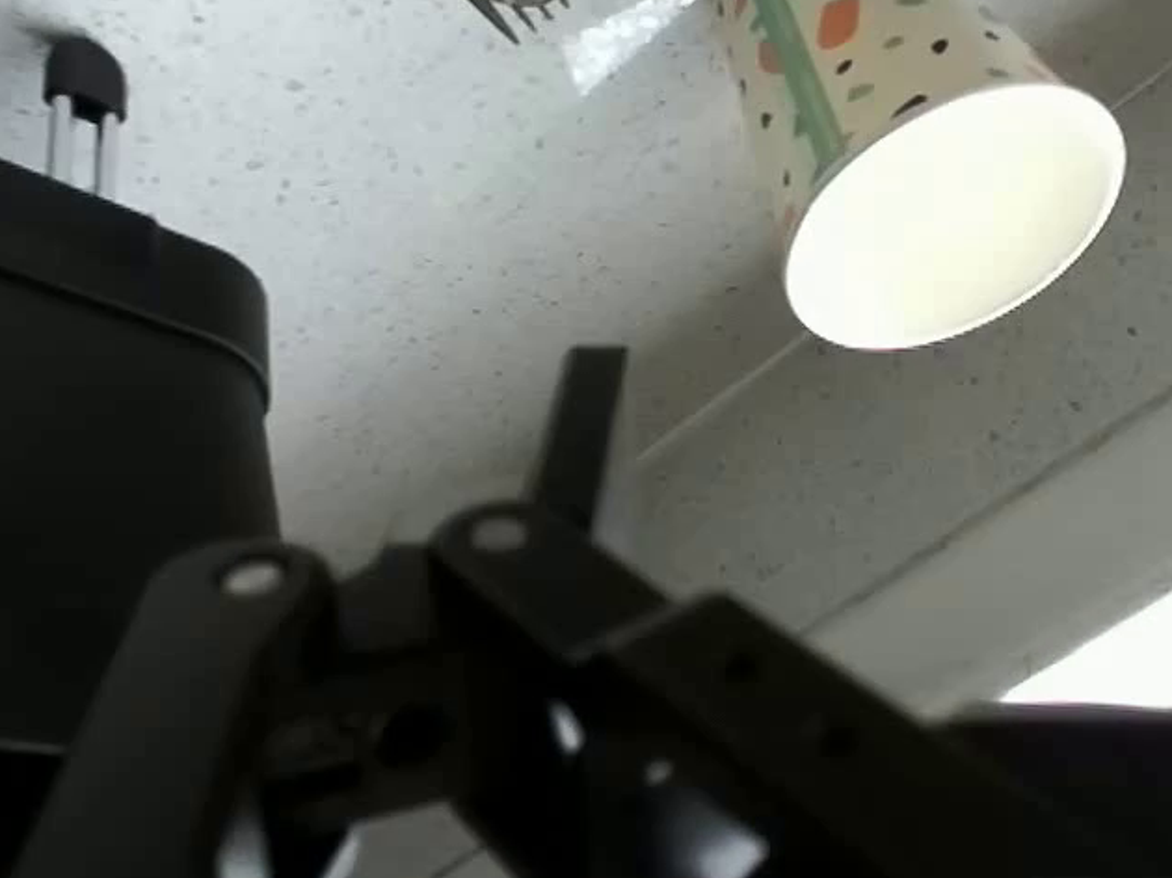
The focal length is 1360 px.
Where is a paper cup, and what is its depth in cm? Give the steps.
Pixel: (936, 155)
Opposite edges: (778, 223), (975, 11)
Apparent span = sqrt((975 - 778)^2 + (223 - 11)^2) = 289 px
Real span: about 7.0 cm
Depth = focal length * real span / apparent span = 1360 * 7.0 / 289 = 32.9 cm
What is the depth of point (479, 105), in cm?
40.1
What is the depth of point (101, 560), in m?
0.249
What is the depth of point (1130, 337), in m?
0.458
